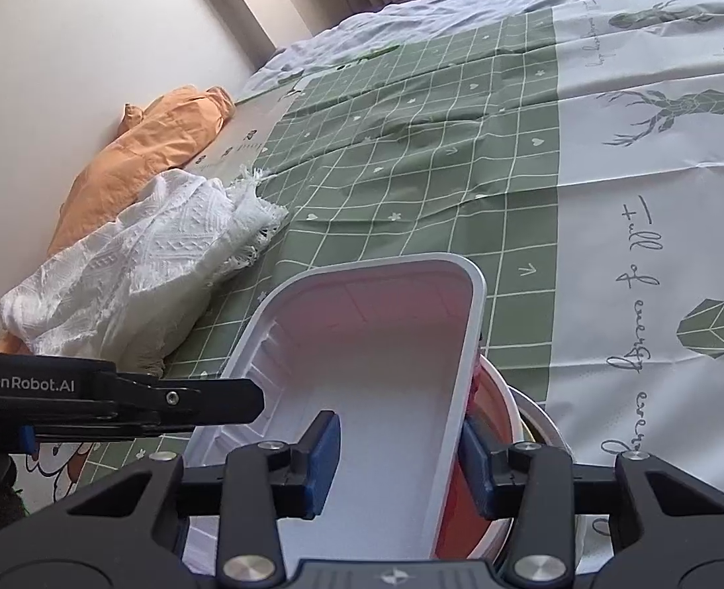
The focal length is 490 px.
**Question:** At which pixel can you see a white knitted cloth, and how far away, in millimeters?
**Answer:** (145,271), 548 millimetres

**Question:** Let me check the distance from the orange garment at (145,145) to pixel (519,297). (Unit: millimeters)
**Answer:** 988

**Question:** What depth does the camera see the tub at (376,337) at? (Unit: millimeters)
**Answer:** 215

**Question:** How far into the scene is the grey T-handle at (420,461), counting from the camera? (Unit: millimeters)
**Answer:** grey T-handle not found

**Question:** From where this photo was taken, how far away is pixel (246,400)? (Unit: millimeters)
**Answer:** 197

